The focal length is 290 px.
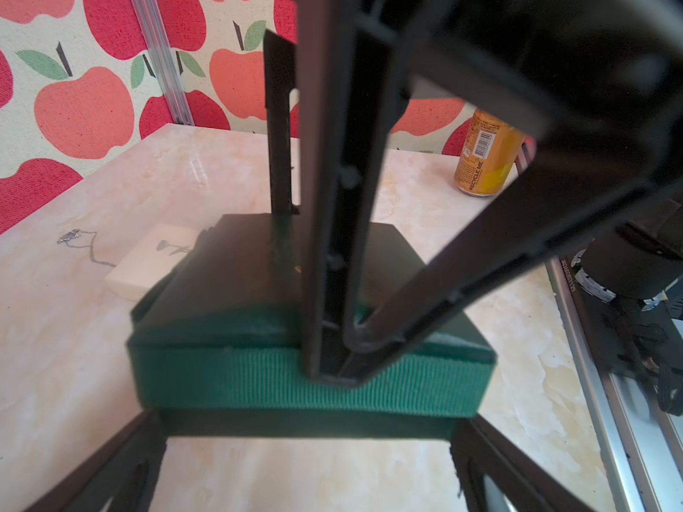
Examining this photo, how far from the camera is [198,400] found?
0.217 ft

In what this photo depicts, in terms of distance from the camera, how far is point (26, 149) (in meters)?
0.400

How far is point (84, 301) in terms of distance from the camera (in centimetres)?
29.6

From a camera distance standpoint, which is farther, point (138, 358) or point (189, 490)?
point (189, 490)

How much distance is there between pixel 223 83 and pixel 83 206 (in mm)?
378

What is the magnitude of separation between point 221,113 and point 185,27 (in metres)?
0.163

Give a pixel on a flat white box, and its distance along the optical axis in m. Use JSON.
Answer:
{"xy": [152, 261], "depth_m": 0.292}

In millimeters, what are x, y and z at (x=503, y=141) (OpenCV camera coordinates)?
(197, -133, 381)

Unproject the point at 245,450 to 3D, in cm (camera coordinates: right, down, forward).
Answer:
(-7.4, 13.8, 21.6)

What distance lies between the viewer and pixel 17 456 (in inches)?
7.89

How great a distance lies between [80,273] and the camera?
0.322 metres

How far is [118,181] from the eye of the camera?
17.94 inches

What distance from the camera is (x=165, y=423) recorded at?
0.071m

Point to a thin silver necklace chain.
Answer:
(80, 241)

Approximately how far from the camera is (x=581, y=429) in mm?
244

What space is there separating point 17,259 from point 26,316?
11.2cm

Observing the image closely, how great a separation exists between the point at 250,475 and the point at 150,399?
0.184m

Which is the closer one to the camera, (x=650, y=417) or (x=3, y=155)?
(x=650, y=417)

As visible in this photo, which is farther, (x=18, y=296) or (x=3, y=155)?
(x=3, y=155)
